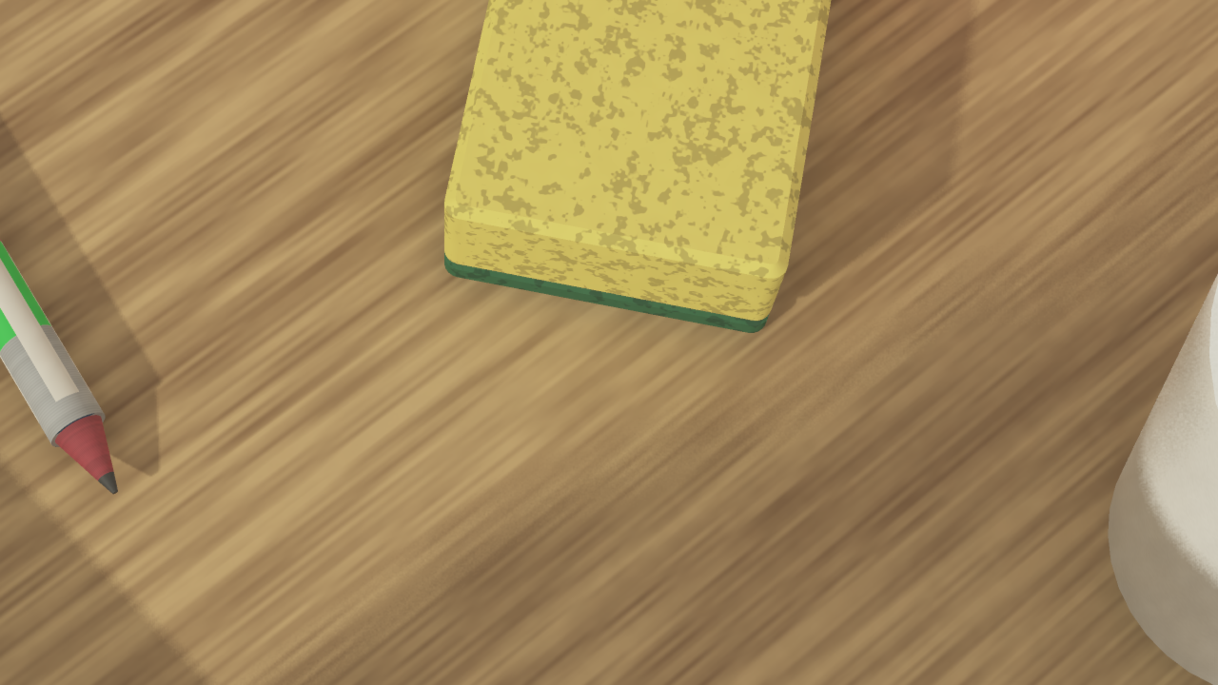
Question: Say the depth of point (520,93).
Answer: About 42.3cm

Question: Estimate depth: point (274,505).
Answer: About 42.6cm

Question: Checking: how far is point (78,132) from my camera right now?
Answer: About 44.9cm

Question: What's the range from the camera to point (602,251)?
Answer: About 41.8cm

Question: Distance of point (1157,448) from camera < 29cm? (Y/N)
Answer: N

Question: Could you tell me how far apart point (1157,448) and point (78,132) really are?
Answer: About 21.5cm

